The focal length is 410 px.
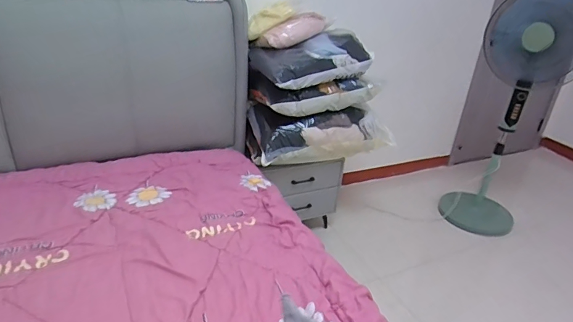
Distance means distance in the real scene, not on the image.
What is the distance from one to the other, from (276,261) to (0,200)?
94.0 centimetres

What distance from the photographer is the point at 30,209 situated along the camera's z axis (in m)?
1.338

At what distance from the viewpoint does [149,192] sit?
4.919 ft

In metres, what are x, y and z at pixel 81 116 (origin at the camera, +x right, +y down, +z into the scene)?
(-0.798, -0.174, 1.615)

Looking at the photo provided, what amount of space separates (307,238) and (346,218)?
2.781ft

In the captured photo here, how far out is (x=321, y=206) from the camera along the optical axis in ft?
6.884

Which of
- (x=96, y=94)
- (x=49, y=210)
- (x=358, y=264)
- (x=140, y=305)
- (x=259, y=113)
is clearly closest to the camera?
(x=140, y=305)

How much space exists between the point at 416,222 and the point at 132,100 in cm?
161.5

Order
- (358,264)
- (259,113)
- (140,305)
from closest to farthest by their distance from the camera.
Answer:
(140,305) → (259,113) → (358,264)

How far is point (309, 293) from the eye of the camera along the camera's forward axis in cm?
112.4

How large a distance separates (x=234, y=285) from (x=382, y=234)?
4.310 ft

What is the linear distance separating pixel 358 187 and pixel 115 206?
124.0 centimetres

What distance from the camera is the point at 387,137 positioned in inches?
77.85

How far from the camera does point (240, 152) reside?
188.6cm

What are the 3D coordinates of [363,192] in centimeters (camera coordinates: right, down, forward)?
(41.2, 16.6, 221.0)

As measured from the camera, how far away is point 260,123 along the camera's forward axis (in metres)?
1.811

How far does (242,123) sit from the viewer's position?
1.860m

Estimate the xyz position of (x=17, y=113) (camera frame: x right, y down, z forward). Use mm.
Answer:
(-969, -170, 1492)

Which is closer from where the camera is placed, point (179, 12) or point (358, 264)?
point (179, 12)

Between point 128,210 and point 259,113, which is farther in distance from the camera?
point 259,113

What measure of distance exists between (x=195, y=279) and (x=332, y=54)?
1.082m

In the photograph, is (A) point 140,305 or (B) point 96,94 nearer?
(A) point 140,305

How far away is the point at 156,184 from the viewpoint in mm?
1550
